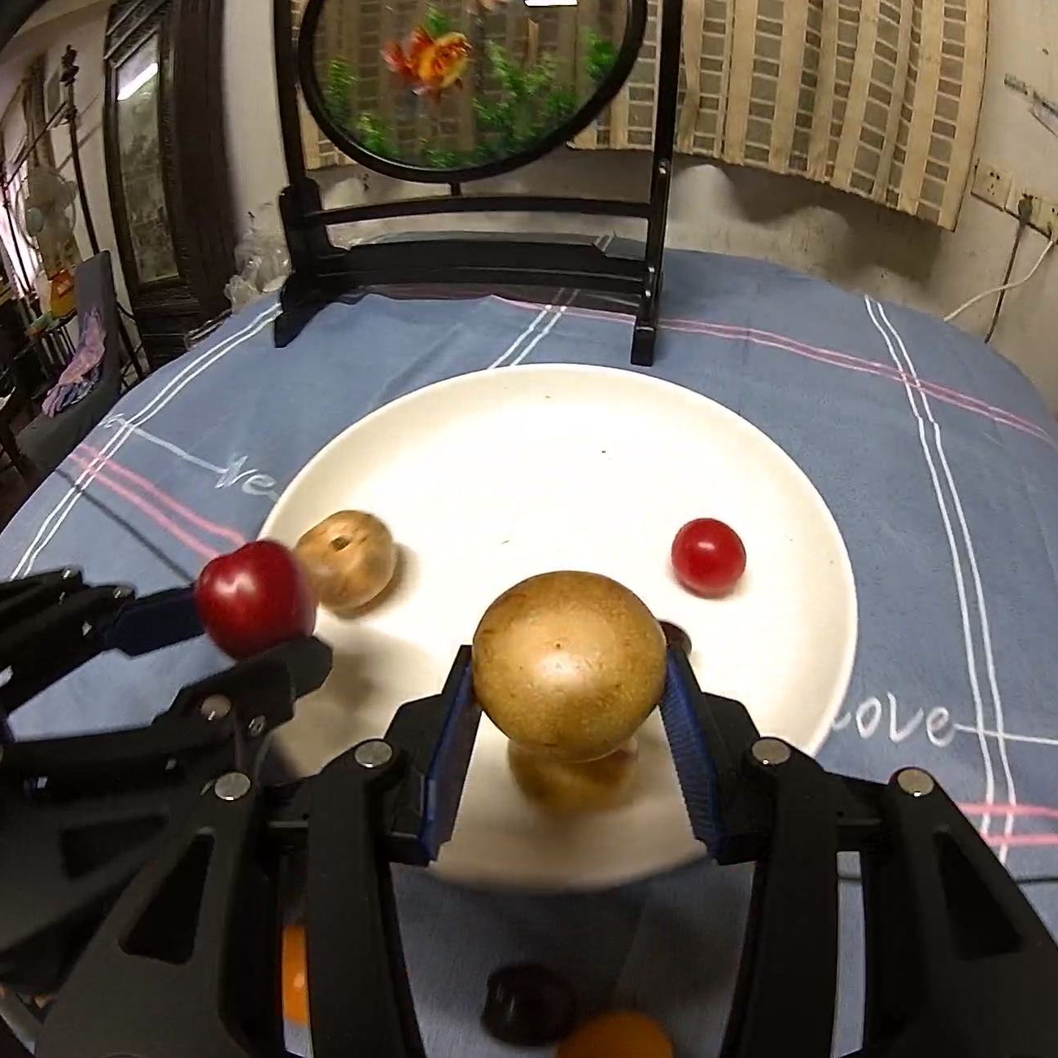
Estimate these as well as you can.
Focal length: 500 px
- Is it false that the golden-brown round fruit at (570, 668) is closer to the camera than the small red fruit at (708, 556)?
A. no
B. yes
- A
- If I push the small red fruit at (708, 556) from its left side, will it move toward the centre or away from the centre of the photo?
A. away from the centre
B. toward the centre
- A
